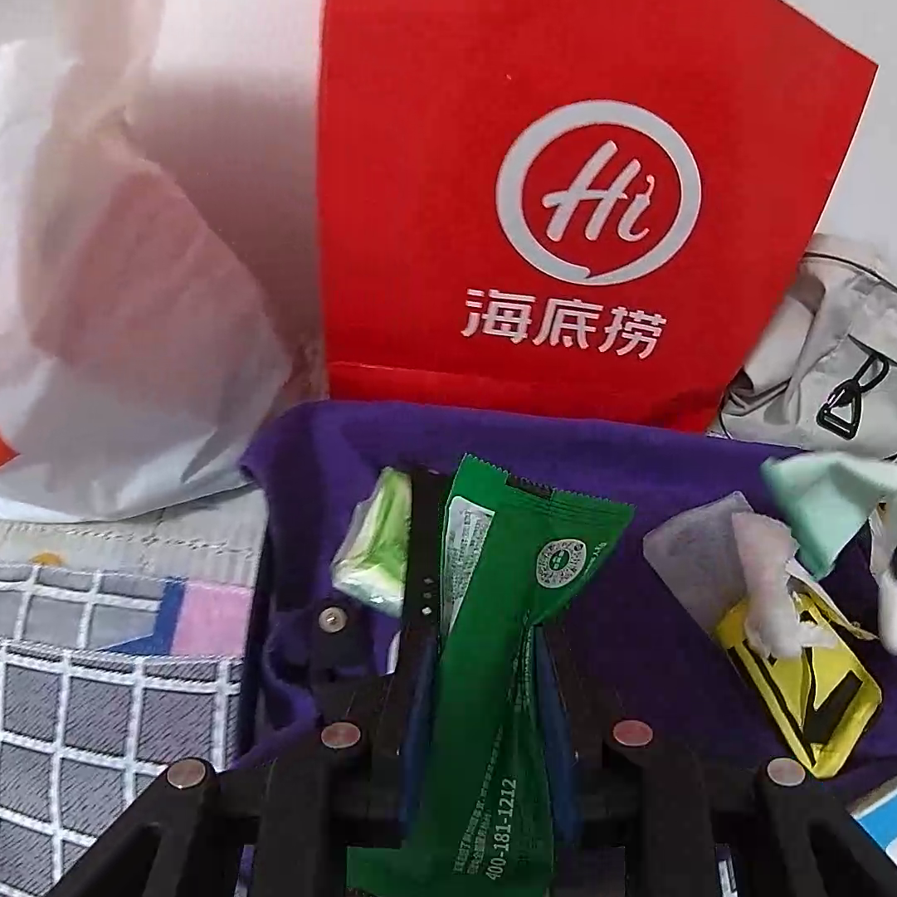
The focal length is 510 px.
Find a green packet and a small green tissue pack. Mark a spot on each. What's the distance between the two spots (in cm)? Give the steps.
Green packet: at (509, 638), depth ≈ 11.3 cm
Small green tissue pack: at (372, 551), depth ≈ 20.1 cm
Offset across the image ≈ 5.2 cm
Depth offset = 20.1 - 11.3 = 8.8 cm
Distance = √(offset across the image² + depth offset²) = √(5.2² + 8.8²) = 10.2 cm
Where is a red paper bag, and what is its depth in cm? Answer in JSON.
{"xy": [575, 207], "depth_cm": 17.7}
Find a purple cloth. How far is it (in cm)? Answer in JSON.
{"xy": [625, 597], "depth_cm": 24.4}
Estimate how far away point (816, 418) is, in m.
0.281
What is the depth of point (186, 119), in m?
0.191
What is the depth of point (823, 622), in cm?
20.8
